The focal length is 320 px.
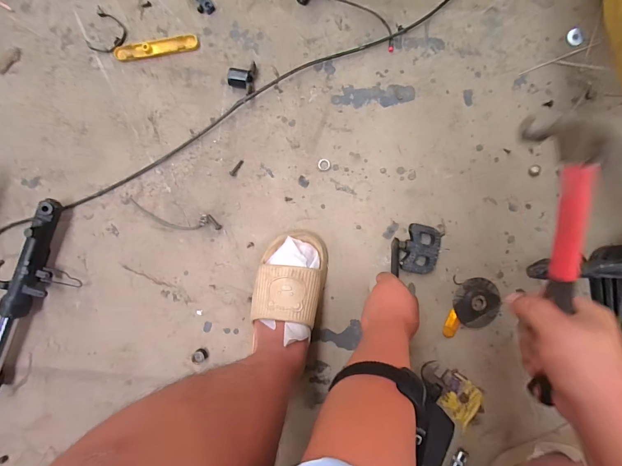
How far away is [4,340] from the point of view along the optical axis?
56.5 cm

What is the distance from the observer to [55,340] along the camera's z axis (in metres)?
0.592

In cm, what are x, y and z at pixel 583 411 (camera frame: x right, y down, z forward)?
(22.2, 14.6, 26.0)

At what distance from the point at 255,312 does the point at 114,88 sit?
19.21 inches

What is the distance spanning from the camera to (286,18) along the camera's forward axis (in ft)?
1.894

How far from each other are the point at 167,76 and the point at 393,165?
445 millimetres

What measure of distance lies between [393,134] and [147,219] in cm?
47.9

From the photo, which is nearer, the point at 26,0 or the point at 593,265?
the point at 593,265

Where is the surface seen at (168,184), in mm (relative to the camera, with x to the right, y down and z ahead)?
(-264, -90, 593)

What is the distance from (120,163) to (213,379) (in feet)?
1.576

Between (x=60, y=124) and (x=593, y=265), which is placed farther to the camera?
(x=60, y=124)

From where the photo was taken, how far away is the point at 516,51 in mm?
573

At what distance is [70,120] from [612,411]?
0.849 meters

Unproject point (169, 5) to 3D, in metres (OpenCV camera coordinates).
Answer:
(-0.259, -0.416, 0.586)

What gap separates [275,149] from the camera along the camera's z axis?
58.4 centimetres

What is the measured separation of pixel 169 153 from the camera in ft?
1.921

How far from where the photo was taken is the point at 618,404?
24.5 cm

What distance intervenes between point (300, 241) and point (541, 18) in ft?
1.924

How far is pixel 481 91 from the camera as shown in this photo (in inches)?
22.68

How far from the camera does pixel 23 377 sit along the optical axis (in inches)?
23.55
